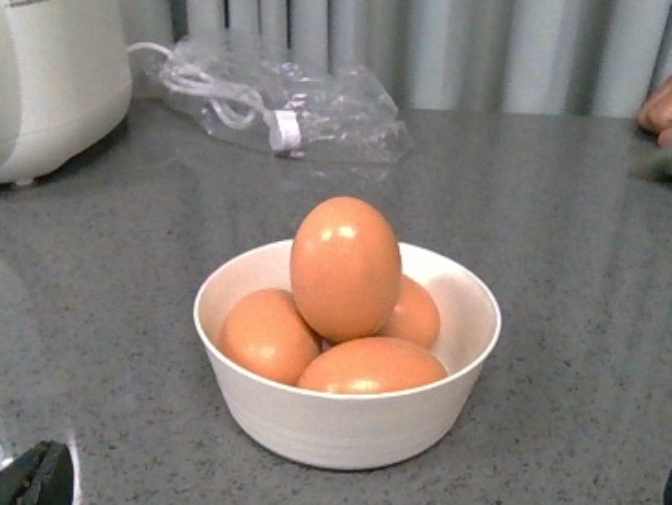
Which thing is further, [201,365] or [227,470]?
[201,365]

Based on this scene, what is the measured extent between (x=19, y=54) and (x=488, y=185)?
0.32 m

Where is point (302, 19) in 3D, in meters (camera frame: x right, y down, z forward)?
(-0.030, -0.208, 0.671)

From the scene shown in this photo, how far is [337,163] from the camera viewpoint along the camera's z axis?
0.56 m

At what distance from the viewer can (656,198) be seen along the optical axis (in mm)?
521

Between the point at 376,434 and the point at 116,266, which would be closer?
the point at 376,434

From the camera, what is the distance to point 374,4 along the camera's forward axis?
67.4 centimetres

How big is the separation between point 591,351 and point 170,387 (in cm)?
19.4

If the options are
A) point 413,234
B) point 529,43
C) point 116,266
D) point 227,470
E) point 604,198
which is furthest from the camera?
point 529,43

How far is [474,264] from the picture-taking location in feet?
1.38

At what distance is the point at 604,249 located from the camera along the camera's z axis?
44.3 cm

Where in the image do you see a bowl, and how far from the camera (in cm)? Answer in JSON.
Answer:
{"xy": [343, 424], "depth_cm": 24.3}

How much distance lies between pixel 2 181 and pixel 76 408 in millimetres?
250

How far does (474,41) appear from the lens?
0.70 metres

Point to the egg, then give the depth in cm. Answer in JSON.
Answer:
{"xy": [347, 266], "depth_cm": 26.4}

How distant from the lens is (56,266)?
15.80 inches

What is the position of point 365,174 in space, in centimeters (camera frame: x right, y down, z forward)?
(2.1, -5.7, 54.6)

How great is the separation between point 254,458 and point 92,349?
0.11 m

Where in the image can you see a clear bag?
[280,100]

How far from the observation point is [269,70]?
0.58m
